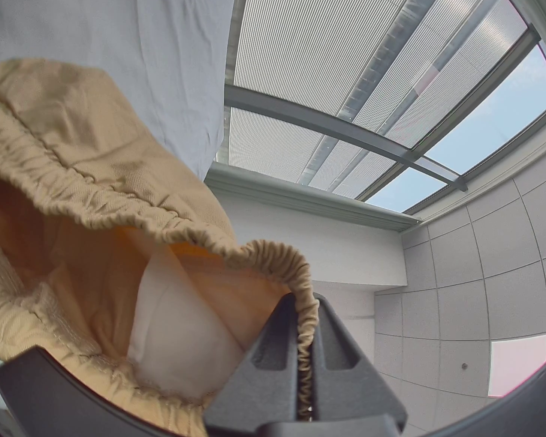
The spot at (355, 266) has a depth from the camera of 224.2cm.
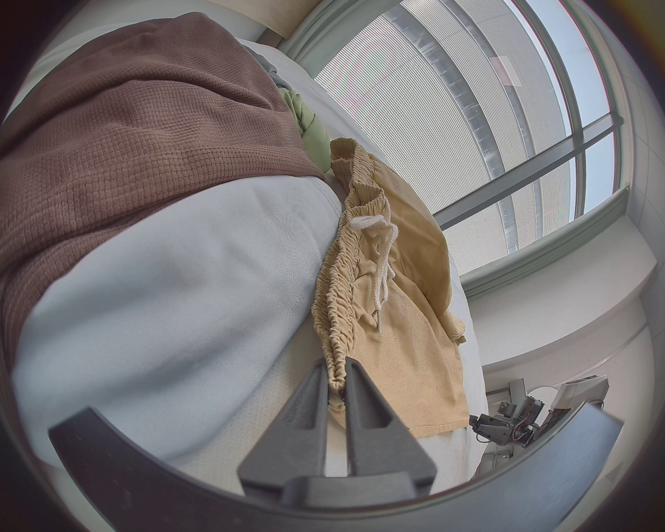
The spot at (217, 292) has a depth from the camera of 6.5cm.
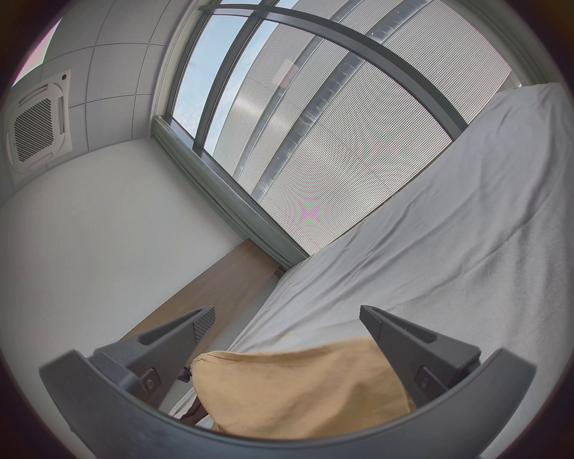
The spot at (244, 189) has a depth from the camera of 142.0cm.
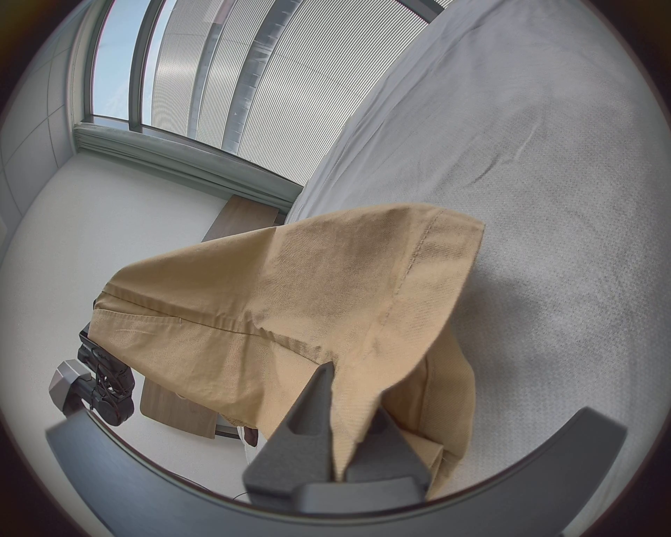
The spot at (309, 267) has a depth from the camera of 12.5cm.
